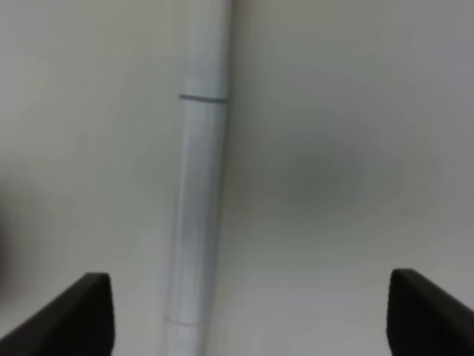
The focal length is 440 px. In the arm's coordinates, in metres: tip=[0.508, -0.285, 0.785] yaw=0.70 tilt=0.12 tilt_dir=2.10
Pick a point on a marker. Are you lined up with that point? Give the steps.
Marker: pixel (196, 208)
Where the gripper would land: (244, 224)
Gap right in the picture ≈ -0.016 m
Gap up in the picture ≈ 0.010 m
Picture right, in the arm's axes = (cos(yaw), sin(yaw)) = (cos(0.70), sin(0.70)) = (0.765, 0.644)
Picture up, in the arm's axes = (-sin(yaw), cos(yaw)) = (-0.644, 0.765)
Move = gap right · picture right + gap up · picture up = -0.016 · (0.765, 0.644) + 0.010 · (-0.644, 0.765) = (-0.019, -0.003) m
Goal = tip + move = (0.508, -0.285) + (-0.019, -0.003) = (0.489, -0.288) m
Distance to move = √((-0.019)² + (-0.003)²) = 0.019 m
Lined up (within 0.02 m)? 0.019 < 0.02, so yes
